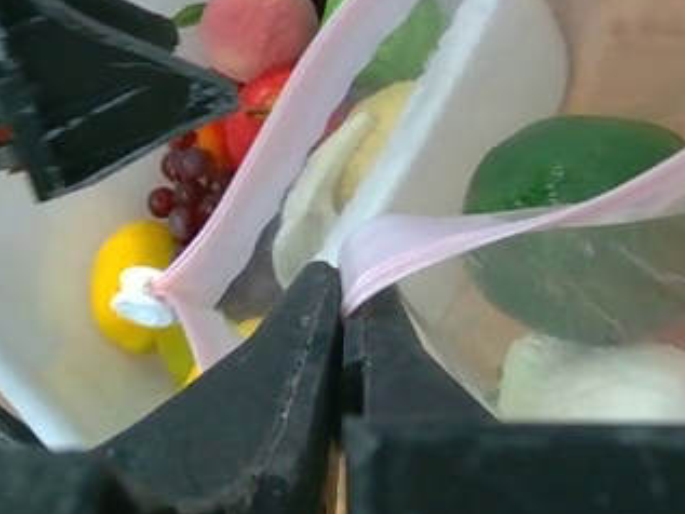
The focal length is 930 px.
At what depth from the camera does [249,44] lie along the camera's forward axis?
53.8 cm

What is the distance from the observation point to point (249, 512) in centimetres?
6.1

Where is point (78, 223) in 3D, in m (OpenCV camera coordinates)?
(-0.163, -0.022, 0.586)

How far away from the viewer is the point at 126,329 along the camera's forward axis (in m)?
0.564

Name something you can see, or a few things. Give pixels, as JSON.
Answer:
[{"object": "green fruit", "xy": [575, 165]}]

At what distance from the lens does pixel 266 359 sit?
105 millimetres

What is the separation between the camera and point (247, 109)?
54.3 centimetres

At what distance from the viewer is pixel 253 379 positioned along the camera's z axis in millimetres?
100

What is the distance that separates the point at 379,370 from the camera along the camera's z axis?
10.1cm

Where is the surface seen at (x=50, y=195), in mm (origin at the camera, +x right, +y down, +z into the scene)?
(-103, -23, 333)

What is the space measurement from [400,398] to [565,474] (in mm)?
60

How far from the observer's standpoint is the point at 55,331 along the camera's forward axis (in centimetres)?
54.8
